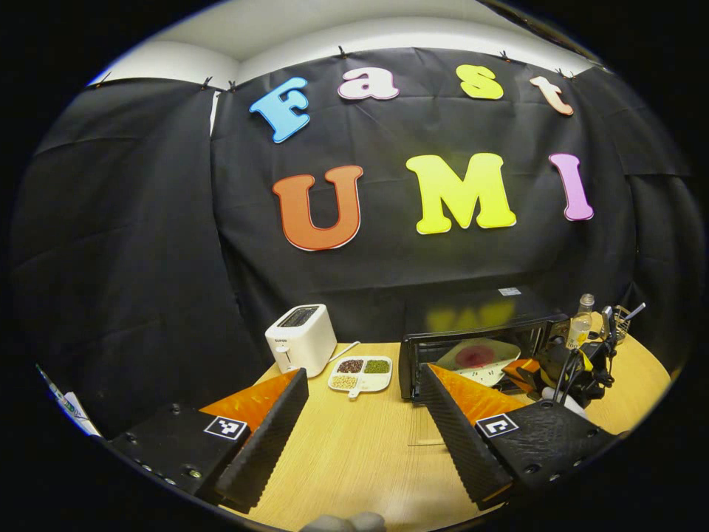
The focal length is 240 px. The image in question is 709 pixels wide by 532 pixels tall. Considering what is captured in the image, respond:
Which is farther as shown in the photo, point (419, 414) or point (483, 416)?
point (419, 414)

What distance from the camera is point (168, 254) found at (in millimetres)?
531

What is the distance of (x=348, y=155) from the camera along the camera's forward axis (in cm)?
69.3

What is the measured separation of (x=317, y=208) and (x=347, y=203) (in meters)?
0.10

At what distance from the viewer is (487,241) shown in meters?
0.63

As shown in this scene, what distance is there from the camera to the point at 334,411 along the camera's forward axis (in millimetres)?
401

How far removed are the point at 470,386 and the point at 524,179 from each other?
2.604 ft

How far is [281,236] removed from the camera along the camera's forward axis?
0.73 metres

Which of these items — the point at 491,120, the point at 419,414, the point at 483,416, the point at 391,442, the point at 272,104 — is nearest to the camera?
the point at 483,416

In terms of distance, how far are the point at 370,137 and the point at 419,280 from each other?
1.793ft

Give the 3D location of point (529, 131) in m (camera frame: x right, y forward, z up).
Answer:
(0.617, 0.534, 0.555)

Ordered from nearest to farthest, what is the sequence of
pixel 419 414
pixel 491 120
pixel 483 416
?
pixel 483 416
pixel 419 414
pixel 491 120

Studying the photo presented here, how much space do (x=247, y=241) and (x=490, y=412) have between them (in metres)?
0.79

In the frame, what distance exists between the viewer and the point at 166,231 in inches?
20.65

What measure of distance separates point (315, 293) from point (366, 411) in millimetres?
442

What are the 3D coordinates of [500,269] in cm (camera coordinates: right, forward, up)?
(44.5, 62.3, -1.0)

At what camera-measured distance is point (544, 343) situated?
0.29 metres

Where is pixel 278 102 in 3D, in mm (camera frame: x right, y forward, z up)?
(-306, 670, 721)

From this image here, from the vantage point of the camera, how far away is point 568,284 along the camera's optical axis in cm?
56.7

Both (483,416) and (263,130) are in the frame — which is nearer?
(483,416)

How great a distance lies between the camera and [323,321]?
0.60m

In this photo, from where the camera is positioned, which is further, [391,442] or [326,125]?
[326,125]

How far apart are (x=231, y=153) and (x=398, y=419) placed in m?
0.99
